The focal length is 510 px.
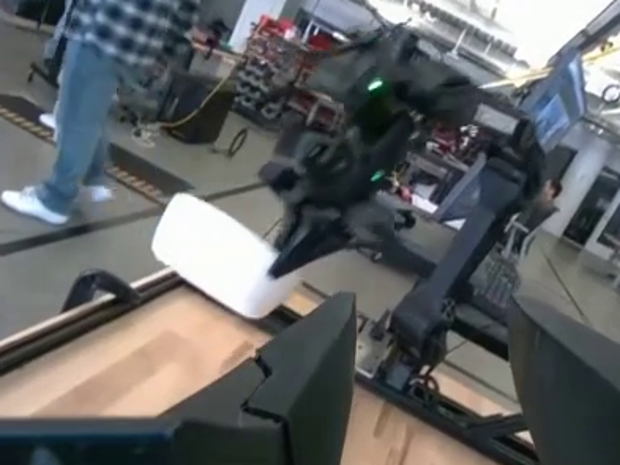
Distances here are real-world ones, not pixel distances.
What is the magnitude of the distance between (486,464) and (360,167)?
481mm

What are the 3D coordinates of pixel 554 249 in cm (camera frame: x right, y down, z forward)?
(237.2, 17.0, 467.6)

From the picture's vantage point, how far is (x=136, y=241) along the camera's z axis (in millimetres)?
2705

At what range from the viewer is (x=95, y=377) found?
0.537 metres

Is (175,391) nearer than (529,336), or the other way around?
(529,336)

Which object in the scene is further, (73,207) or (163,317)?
(73,207)

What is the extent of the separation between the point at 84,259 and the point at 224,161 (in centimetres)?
203.7

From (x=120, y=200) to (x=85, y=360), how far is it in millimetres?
2614

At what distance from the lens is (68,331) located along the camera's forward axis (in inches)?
22.70

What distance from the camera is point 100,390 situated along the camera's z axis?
52.5cm

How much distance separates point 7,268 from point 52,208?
521mm

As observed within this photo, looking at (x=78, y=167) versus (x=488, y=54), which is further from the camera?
(x=488, y=54)

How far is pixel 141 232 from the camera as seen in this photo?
2.798m

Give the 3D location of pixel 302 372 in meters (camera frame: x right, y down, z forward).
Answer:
(-0.001, 0.019, 0.071)

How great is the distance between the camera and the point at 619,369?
2.56 inches

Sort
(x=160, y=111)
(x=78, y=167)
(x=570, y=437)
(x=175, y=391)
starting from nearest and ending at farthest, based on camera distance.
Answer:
(x=570, y=437) < (x=175, y=391) < (x=78, y=167) < (x=160, y=111)

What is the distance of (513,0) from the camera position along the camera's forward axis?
4.564 meters

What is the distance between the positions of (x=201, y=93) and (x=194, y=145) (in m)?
0.422

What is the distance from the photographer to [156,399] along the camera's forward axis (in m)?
0.539

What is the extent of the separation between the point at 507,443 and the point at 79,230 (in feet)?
7.665

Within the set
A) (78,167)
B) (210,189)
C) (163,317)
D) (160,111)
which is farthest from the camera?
(160,111)

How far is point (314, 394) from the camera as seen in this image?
71mm

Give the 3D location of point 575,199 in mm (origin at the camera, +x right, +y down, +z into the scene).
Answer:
(2592, -325, 4679)
